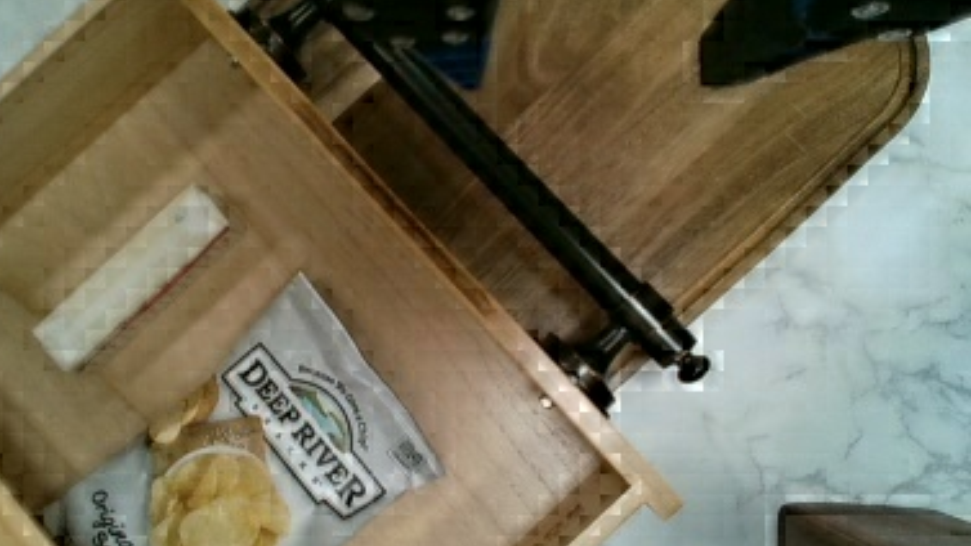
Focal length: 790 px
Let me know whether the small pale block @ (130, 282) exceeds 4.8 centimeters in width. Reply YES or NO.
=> NO.
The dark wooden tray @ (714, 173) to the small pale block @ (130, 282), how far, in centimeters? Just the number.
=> 32.2
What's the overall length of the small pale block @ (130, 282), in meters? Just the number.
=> 0.118
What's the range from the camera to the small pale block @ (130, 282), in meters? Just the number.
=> 0.416
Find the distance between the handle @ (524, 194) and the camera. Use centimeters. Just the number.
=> 38.3
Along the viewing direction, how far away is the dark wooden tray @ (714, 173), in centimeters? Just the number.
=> 44.4
